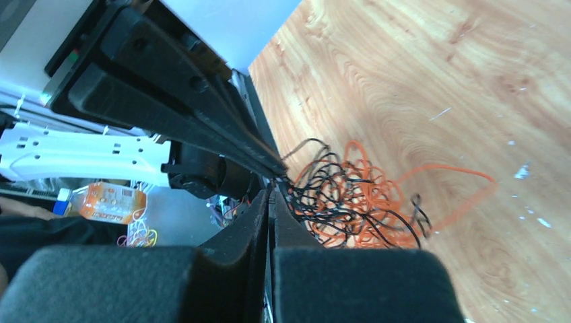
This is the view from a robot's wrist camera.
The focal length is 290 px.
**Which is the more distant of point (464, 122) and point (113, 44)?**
Point (464, 122).

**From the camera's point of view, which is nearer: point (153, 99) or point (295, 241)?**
Point (295, 241).

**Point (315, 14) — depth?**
51.5cm.

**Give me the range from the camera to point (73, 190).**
73.3cm.

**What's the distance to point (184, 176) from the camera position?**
39.3cm.

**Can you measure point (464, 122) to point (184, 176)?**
33.8cm.

